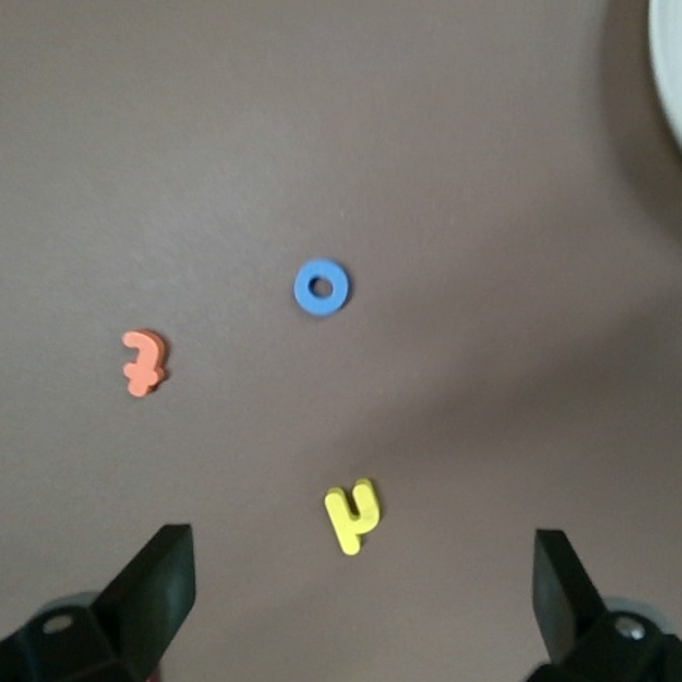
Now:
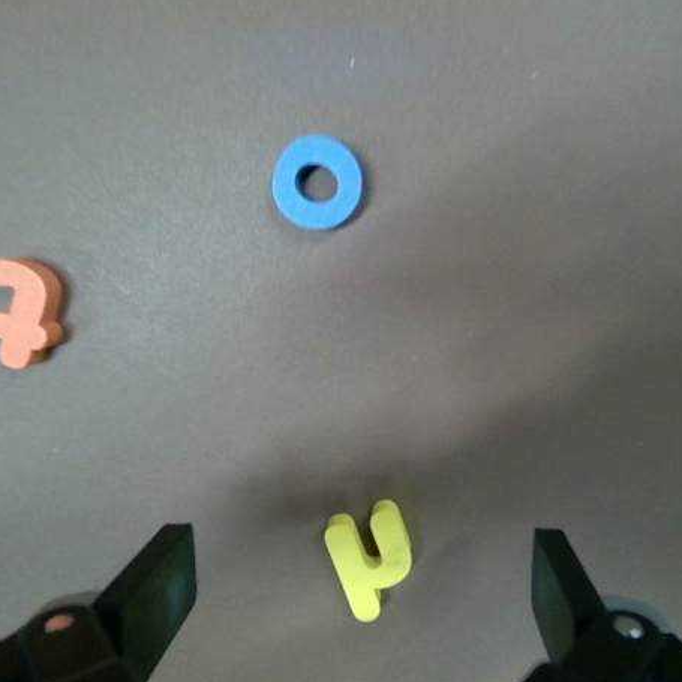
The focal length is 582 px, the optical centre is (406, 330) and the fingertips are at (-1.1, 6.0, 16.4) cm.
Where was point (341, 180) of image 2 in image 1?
[335, 285]
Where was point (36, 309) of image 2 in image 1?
[152, 361]
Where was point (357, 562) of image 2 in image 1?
[345, 517]
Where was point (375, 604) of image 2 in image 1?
[356, 544]
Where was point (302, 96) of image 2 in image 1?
[311, 234]
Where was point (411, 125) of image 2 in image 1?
[378, 251]
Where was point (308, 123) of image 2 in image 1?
[315, 251]
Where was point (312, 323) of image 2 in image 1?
[317, 368]
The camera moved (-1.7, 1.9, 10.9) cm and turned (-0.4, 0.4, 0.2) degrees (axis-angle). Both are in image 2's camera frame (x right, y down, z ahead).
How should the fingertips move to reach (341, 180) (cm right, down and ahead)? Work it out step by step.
Same point in image 1: (335, 285)
Lens distortion: small
With the camera's turn undone = (335, 285) rotated by (0.4, -0.4, -0.2) degrees = (331, 281)
Shift in y = 281 - 180 = 101 px
Pixels from centre = 281 - 330 = -49 px
Depth = (focal length · move down - pixels from centre · move ahead) / shift = (582 · 1.9 - (-49) · 10.9) / 101 = (1105.8 - (-534.1)) / 101 = 1639.9 / 101 = 16.2 cm
Right of the camera = (x - centre x) · depth / focal length = (341 - 406) · 16.2 / 582 = -1.8 cm
Down from the camera = (y - centre y) · depth / focal length = (180 - 330) · 16.2 / 582 = -4.2 cm
From the fingertips = (right, down, depth) - fingertips = (-1.8, -4.2, 16.2) - (-1.1, 6.0, 16.4) = (-0.7, -10.2, -0.2) cm
Between the fingers? no
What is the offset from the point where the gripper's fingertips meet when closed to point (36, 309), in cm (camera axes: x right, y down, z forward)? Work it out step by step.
Same point in image 1: (152, 361)
Lens distortion: small
With the camera's turn undone = (152, 361) rotated by (0.4, -0.4, -0.2) degrees = (147, 358)
Shift in x = 147 - 36 = 111 px
Pixels from centre = 147 - 406 = -259 px
Depth = (focal length · move right - pixels from centre · move ahead) / shift = (582 · (-1.7) - (-259) · 10.9) / 111 = (-989.4 - (-2823.1)) / 111 = 1833.7 / 111 = 16.5 cm
Right of the camera = (x - centre x) · depth / focal length = (36 - 406) · 16.5 / 582 = -10.5 cm
Down from the camera = (y - centre y) · depth / focal length = (309 - 330) · 16.5 / 582 = -0.6 cm
From the fingertips = (right, down, depth) - fingertips = (-10.5, -0.6, 16.5) - (-1.1, 6.0, 16.4) = (-9.4, -6.6, 0.1) cm
Between the fingers? no
